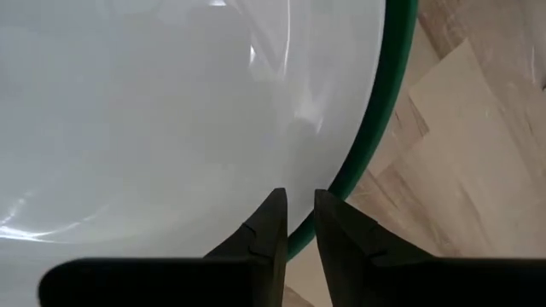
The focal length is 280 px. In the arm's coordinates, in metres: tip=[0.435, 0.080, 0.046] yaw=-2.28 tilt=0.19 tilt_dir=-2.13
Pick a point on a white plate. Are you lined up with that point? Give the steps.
White plate: pixel (182, 103)
Where the gripper would land: (282, 164)
Error right in the picture ≈ -0.048 m
Error up in the picture ≈ 0.034 m
Picture right, in the arm's axes = (cos(yaw), sin(yaw)) = (cos(-2.28), sin(-2.28)) = (-0.651, -0.759)
Picture up, in the arm's axes = (-sin(yaw), cos(yaw)) = (0.759, -0.651)
Move = error right × picture right + error up × picture up = -0.048 × (-0.651, -0.759) + 0.034 × (0.759, -0.651) = (0.057, 0.014) m
Goal = tip + move = (0.435, 0.080) + (0.057, 0.014) = (0.492, 0.094) m
Distance to move = √(0.057² + 0.014²) = 0.059 m
Lined up (within 0.02 m)? 0.059 ≥ 0.02, so no
